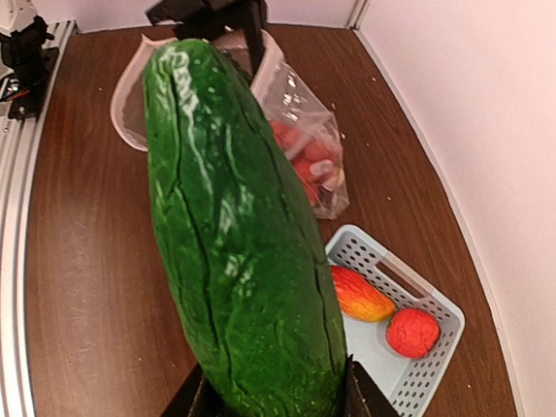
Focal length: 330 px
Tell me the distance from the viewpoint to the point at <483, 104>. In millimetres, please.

481

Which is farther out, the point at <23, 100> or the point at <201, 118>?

point at <23, 100>

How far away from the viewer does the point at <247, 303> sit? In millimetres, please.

64

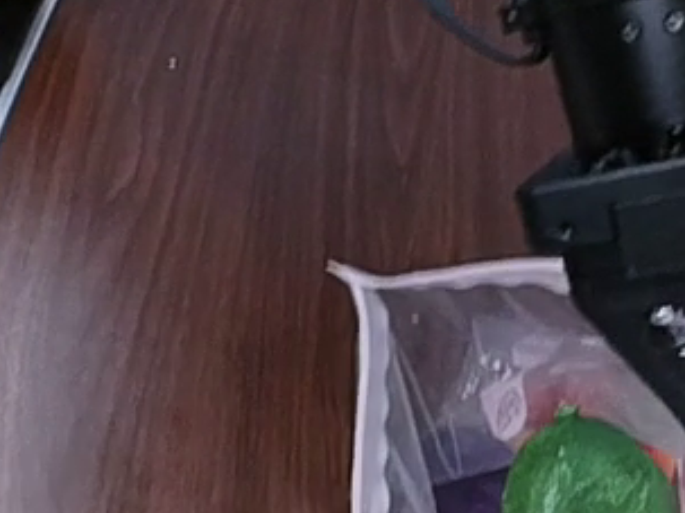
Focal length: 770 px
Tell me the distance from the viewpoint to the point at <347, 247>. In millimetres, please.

490

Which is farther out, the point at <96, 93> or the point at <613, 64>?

point at <96, 93>

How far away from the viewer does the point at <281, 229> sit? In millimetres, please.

487

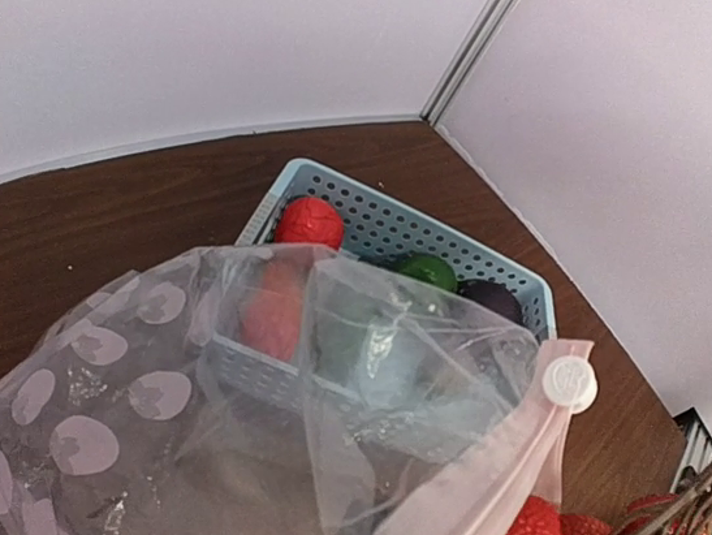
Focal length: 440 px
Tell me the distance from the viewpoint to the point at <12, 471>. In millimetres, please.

206

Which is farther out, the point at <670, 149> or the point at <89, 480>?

point at <670, 149>

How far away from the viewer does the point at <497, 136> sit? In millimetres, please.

709

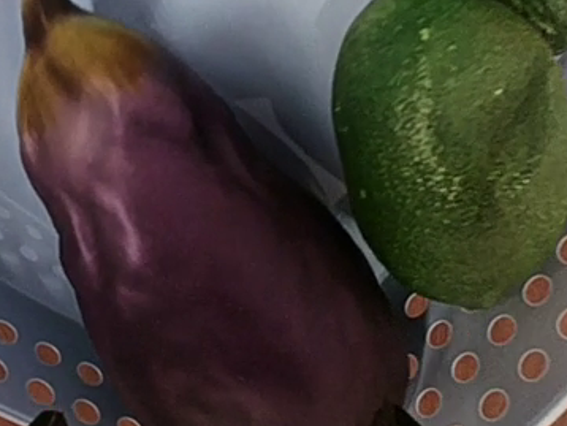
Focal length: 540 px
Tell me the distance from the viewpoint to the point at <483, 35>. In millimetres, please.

108

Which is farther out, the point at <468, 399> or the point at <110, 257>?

point at <468, 399>

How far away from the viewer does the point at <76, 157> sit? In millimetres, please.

90

